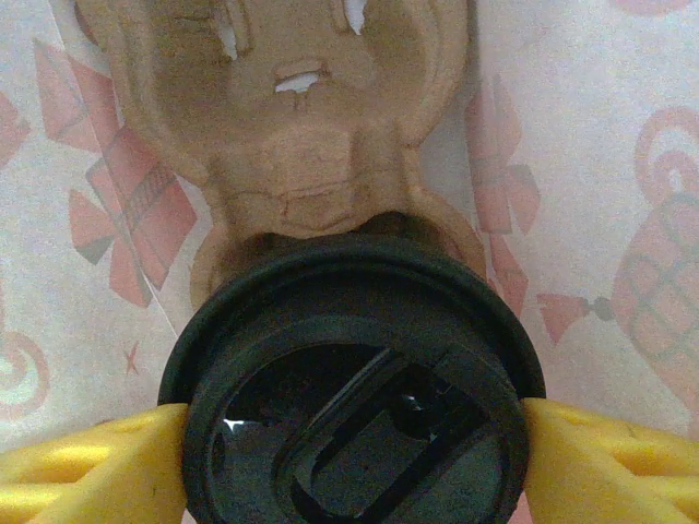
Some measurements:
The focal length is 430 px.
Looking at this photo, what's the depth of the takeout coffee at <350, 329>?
7.4cm
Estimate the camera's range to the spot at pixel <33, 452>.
6.9cm
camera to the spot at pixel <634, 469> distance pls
7.1cm
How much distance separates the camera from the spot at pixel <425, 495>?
8.4cm
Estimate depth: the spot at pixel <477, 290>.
8.7cm
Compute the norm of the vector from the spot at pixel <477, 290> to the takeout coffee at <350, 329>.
3.0cm
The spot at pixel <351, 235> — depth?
8.7cm
